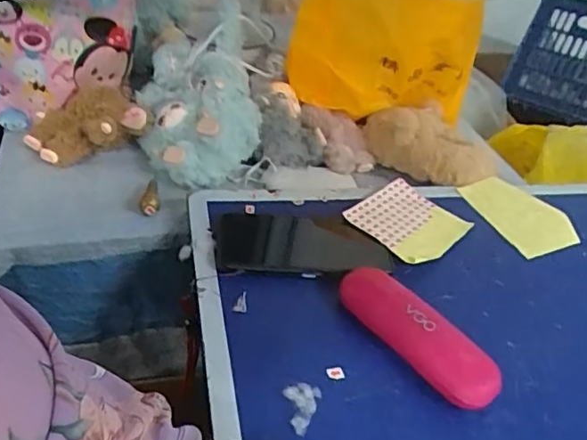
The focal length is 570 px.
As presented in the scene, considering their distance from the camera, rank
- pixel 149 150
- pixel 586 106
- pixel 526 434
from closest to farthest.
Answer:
pixel 526 434 → pixel 149 150 → pixel 586 106

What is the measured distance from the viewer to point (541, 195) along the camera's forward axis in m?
0.69

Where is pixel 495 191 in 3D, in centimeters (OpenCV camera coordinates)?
(23.4, -3.2, 65.7)

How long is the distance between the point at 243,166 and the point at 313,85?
0.543ft

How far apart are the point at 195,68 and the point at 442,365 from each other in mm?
458

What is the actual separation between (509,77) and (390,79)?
104.7cm

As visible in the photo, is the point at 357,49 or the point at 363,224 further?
the point at 357,49

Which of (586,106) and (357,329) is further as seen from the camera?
(586,106)

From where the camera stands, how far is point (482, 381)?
1.424 ft

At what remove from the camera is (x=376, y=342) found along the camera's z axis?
1.533 feet

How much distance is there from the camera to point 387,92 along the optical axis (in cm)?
69.3

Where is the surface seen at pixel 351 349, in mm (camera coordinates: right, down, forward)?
(47, 106, 462)

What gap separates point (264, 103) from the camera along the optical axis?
66.0 centimetres

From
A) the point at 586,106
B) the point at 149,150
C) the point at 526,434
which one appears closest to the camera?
the point at 526,434

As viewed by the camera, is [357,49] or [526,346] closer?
[526,346]

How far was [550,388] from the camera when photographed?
47.4 centimetres

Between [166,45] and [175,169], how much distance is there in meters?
0.20

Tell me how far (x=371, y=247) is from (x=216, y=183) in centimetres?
19.1

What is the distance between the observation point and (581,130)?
1.04 m

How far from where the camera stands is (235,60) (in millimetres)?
678

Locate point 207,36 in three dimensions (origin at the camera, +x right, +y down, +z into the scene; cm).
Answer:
(-11.1, -23.5, 72.5)

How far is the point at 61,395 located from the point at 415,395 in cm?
26.7

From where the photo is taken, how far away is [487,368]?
43.8 centimetres
